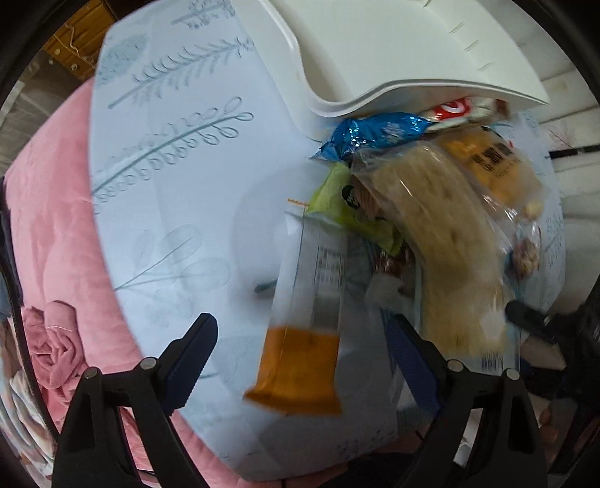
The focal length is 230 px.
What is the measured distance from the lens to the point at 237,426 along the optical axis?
17.2cm

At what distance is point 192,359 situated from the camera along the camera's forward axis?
0.079 metres

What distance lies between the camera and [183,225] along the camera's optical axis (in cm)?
15.7

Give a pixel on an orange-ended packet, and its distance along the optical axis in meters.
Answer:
(300,338), 0.113 meters

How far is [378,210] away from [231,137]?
120mm

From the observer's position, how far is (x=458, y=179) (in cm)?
10.8

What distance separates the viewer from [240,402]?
0.171m

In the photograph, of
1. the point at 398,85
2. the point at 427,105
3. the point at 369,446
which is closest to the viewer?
the point at 398,85

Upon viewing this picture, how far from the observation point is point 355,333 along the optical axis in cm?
17.6

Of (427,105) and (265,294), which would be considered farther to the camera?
(265,294)

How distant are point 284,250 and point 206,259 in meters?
0.058

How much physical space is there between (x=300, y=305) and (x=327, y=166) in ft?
0.339

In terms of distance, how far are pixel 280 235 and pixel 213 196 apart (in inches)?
2.25

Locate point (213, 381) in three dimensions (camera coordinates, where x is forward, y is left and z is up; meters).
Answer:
(0.167, 0.073, -0.109)

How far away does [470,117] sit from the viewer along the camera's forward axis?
9.7cm

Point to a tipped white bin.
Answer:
(394, 56)

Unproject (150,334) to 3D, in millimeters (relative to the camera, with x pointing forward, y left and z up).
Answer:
(159, 127, -68)

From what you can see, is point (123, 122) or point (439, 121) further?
point (123, 122)

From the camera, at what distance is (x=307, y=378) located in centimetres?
10.6
